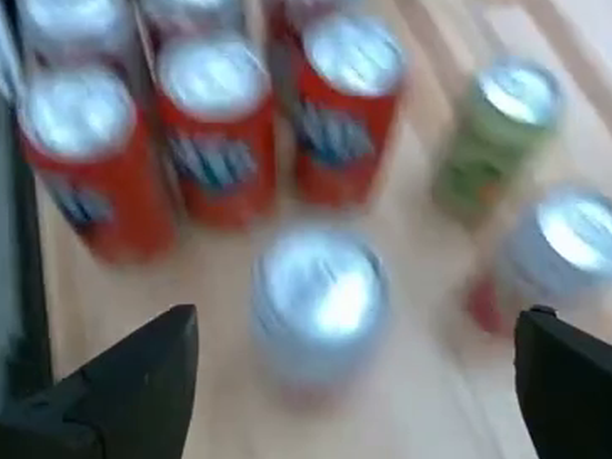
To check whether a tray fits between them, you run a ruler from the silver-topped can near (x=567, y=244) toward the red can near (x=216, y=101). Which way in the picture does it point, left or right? Left.
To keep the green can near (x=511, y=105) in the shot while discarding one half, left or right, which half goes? Left.
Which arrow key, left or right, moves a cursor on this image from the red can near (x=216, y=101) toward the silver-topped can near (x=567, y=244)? Right.
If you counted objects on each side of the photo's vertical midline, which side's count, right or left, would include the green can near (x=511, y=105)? Right.
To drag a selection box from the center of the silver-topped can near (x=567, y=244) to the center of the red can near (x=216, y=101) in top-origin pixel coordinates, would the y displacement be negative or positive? Negative.
